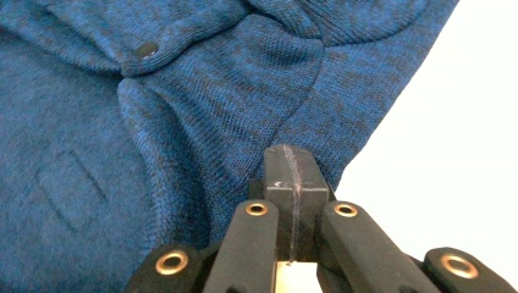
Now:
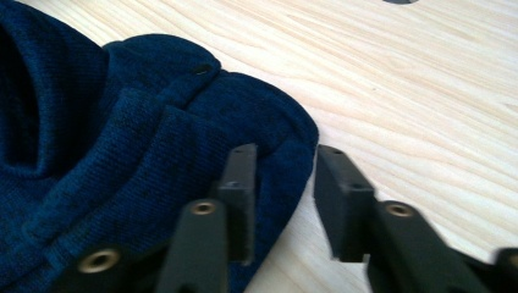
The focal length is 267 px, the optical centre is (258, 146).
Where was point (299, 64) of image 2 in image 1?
out of view
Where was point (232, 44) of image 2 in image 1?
out of view
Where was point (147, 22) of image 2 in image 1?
out of view
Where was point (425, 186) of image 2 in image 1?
out of view
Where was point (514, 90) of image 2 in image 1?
out of view
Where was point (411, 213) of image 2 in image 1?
on the gripper
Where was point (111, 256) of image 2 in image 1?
on the gripper
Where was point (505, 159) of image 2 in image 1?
out of view
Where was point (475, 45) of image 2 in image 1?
out of view
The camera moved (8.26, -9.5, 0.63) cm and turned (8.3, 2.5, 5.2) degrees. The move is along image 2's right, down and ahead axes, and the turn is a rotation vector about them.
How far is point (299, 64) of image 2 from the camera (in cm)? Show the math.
Same point in image 1: out of view, so can't triangulate
Depth by eye ≈ 20.7 cm
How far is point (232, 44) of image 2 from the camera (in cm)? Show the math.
Same point in image 1: out of view, so can't triangulate
Depth by eye ≈ 22.0 cm
